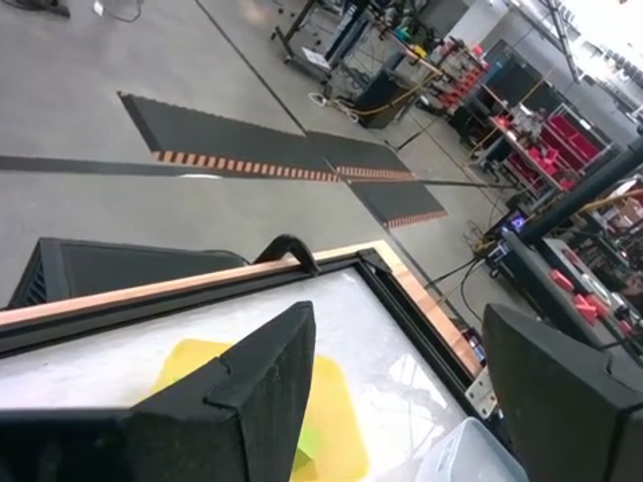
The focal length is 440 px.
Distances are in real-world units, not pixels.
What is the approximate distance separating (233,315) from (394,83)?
4.070 meters

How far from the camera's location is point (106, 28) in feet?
8.415

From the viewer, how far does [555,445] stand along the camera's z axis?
0.071 metres

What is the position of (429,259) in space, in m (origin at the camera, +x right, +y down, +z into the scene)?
(0.784, 0.131, 3.081)

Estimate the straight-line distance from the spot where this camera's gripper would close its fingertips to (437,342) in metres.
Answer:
0.677

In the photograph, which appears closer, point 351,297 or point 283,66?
point 351,297

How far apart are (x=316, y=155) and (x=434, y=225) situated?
118.8 cm

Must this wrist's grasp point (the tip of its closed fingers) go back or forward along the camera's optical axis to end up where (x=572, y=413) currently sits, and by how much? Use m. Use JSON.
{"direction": "back", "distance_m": 0.042}

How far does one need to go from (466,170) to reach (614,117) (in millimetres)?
1701

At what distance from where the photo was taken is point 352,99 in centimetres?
429.5

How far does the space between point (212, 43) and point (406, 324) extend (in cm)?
324.2

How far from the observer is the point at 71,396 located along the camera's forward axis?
0.361 metres

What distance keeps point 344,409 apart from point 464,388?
32.3 centimetres

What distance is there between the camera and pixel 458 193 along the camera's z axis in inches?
184.81

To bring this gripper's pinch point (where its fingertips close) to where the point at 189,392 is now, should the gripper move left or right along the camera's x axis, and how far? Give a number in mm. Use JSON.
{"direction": "left", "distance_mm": 39}

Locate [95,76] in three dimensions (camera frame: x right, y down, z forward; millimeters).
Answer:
(-1082, -792, 2194)

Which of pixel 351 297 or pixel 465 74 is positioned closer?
pixel 351 297

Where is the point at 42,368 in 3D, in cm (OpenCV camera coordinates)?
(-22.1, 10.2, 36.3)

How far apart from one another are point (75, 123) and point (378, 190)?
208.0 cm

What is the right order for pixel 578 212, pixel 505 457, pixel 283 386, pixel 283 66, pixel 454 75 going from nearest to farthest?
pixel 283 386
pixel 505 457
pixel 578 212
pixel 283 66
pixel 454 75

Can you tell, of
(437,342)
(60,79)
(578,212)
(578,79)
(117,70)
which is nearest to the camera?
(437,342)

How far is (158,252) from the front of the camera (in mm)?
982

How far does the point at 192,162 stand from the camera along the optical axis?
86.19 inches

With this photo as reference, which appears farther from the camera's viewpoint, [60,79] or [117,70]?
[117,70]

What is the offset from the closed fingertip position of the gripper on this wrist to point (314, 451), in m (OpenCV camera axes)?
(-0.027, 0.183, 0.309)

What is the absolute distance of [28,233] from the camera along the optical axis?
141.6 cm

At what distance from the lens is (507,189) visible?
5.404 meters
